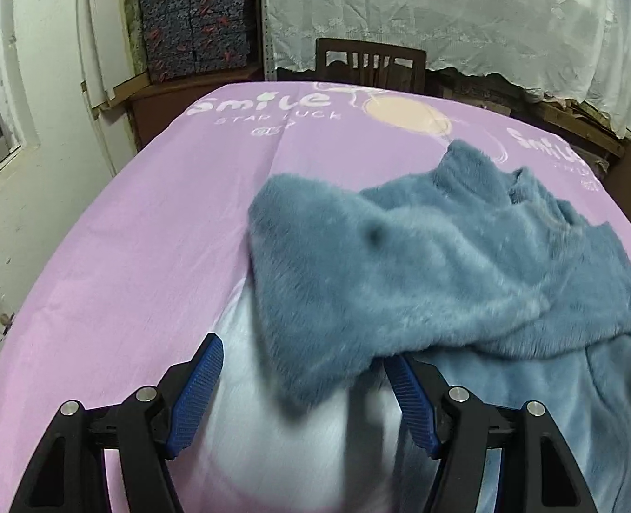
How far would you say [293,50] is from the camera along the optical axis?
812 millimetres

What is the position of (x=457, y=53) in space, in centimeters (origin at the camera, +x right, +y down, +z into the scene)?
(53.8, -75.8, 76.7)

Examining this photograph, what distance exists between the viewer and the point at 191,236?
20.6 cm

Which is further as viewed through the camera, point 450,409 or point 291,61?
point 291,61

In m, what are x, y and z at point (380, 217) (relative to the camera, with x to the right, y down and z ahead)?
(0.033, -0.020, 0.141)

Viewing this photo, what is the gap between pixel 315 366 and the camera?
0.338ft

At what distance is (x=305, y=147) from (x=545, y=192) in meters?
0.291

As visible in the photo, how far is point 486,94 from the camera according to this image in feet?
2.934

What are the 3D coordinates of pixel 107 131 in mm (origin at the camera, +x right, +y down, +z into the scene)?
(-863, -534, 879)

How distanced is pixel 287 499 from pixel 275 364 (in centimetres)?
6.5

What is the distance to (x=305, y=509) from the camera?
0.290 ft

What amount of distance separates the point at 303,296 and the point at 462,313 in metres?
0.073

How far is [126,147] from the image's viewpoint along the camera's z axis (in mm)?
1030

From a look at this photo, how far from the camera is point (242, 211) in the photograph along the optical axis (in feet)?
0.747

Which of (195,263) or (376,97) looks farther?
(376,97)

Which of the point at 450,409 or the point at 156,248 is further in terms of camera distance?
the point at 156,248

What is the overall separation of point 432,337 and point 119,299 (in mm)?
189

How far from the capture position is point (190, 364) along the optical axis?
0.300 ft

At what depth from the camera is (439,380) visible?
0.082m

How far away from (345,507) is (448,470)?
77 mm

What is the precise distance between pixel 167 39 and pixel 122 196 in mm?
1163

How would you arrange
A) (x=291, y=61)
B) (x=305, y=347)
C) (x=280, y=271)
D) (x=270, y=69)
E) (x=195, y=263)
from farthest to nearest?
(x=270, y=69) > (x=291, y=61) > (x=195, y=263) > (x=280, y=271) > (x=305, y=347)

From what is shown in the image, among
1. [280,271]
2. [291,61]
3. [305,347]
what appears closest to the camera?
[305,347]
